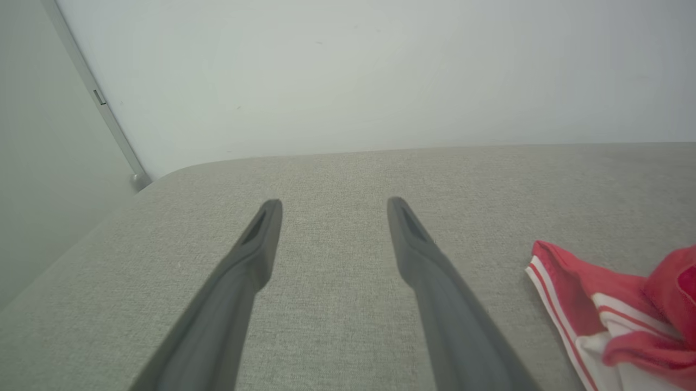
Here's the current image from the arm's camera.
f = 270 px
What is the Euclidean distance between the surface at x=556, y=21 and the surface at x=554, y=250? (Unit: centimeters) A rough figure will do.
51 centimeters
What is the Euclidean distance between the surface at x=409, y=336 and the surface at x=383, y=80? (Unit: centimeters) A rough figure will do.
50 centimeters
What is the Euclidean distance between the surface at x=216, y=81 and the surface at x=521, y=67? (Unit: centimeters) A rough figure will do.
64 centimeters
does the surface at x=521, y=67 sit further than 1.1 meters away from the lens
No
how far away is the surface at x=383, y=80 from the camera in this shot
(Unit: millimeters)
554 millimeters
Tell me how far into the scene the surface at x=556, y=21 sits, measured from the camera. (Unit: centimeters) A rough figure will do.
47 centimeters
